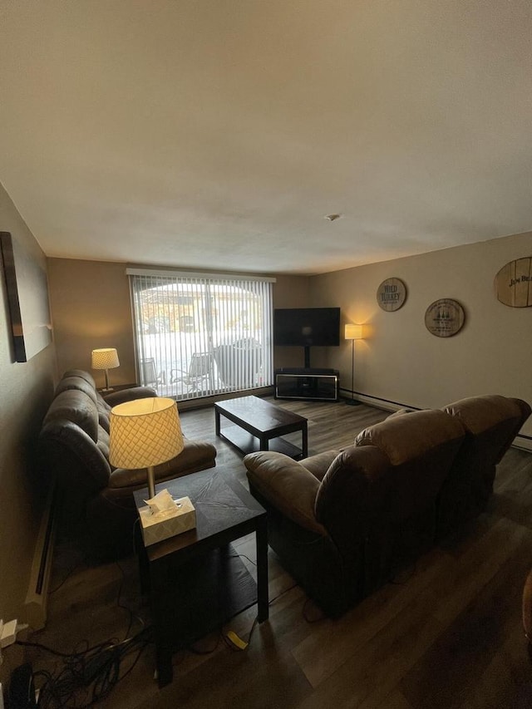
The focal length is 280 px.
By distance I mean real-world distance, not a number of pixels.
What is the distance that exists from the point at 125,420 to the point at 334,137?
1.54 meters

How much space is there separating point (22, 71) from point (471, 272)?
4075mm

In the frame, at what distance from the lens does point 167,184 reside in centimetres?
172

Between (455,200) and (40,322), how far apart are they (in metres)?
3.32

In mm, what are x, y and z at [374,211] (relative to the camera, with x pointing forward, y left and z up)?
(2232, -864, 1138)

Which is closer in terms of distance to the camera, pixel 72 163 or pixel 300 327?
pixel 72 163

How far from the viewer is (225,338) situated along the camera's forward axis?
494 cm

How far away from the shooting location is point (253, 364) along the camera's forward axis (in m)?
5.29

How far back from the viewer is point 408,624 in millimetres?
1361

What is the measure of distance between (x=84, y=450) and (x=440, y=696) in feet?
6.31

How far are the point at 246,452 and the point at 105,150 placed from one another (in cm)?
272

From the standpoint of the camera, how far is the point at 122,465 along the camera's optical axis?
111cm

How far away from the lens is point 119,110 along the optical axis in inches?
43.1

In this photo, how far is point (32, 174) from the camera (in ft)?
5.02

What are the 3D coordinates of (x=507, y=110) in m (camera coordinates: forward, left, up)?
(1.13, -0.98, 0.99)

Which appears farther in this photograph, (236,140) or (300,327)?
(300,327)

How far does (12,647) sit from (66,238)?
300 centimetres

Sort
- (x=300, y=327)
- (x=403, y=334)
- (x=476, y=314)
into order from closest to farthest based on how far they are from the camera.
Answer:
(x=476, y=314) → (x=403, y=334) → (x=300, y=327)

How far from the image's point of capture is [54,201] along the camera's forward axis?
6.25ft

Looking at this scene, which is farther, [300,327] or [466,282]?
[300,327]

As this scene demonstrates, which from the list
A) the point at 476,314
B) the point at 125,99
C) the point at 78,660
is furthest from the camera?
the point at 476,314

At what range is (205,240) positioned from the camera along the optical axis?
2951 mm

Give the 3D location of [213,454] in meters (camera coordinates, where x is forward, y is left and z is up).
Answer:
(2.06, 0.39, -0.73)
